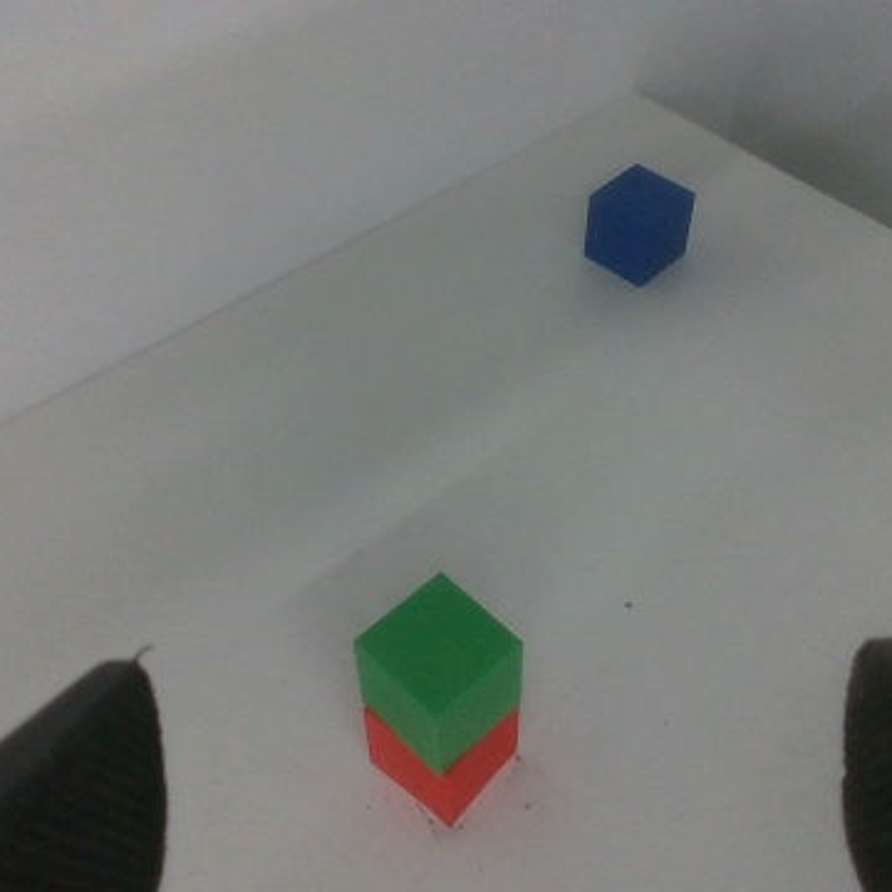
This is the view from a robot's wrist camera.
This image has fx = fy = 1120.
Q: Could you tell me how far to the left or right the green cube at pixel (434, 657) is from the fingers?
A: left: 1.6 cm
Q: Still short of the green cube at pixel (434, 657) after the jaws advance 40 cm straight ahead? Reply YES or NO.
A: NO
